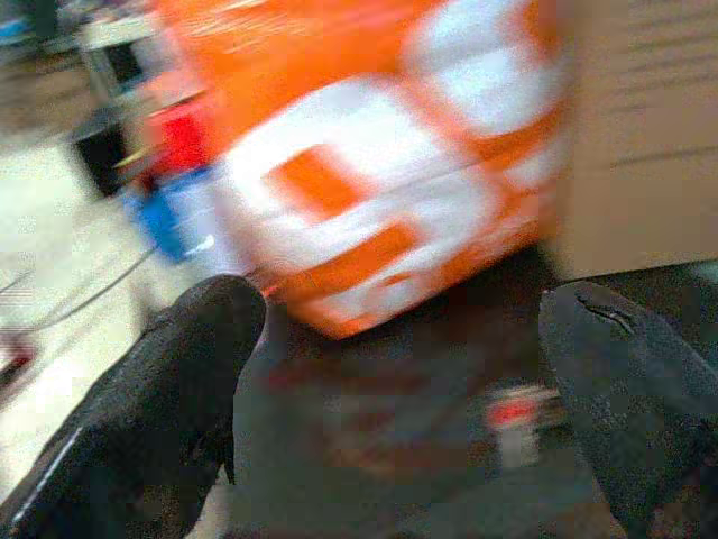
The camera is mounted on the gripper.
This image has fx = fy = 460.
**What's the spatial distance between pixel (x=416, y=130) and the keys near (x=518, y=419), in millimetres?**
It's about 229 mm.

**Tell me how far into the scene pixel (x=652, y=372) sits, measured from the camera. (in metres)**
Depth: 0.067 m.

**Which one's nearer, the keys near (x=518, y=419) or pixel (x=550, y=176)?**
That would be the keys near (x=518, y=419).

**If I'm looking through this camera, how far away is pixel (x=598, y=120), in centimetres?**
Approximately 35.1 cm.

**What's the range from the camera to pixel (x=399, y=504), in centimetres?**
That's 32.3 cm.

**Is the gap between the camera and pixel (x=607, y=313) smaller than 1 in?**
nope

